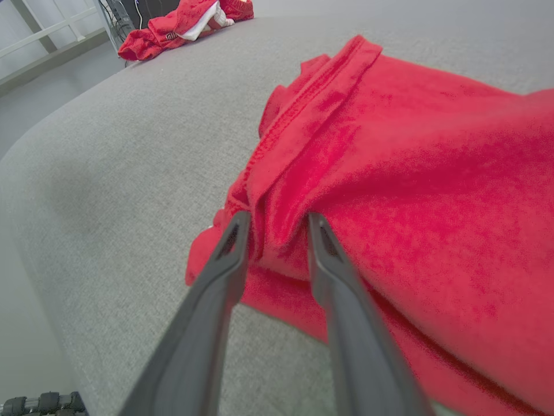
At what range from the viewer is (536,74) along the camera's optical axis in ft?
0.593

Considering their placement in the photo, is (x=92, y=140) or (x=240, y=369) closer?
(x=240, y=369)

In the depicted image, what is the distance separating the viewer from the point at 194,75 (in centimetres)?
32.3

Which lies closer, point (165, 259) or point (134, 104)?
point (165, 259)

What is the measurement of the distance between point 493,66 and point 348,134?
15.7 centimetres

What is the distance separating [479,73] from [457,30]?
4.17 inches

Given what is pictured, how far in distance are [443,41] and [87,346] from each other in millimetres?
350

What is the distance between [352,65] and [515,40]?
0.597 ft

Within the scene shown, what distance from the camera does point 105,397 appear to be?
125 mm

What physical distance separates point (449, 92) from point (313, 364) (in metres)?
0.158

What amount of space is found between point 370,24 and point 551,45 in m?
0.183

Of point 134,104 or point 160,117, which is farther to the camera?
point 134,104

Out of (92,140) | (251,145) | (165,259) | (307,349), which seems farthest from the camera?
(92,140)

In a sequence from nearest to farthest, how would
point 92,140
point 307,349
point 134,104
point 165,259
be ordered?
point 307,349 < point 165,259 < point 92,140 < point 134,104

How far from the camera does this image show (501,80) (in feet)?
0.598

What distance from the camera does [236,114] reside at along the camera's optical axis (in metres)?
0.236

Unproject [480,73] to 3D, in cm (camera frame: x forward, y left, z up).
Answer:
(19.4, -14.6, 9.7)

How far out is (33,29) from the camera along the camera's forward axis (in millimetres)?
2335

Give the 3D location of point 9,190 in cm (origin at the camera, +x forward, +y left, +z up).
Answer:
(27.2, 26.2, 1.7)

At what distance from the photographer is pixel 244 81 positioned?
27.6cm

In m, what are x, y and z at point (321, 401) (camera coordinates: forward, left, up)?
(0.101, -0.016, -0.070)

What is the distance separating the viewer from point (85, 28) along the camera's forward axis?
2603 mm

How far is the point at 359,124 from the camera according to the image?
0.138 meters
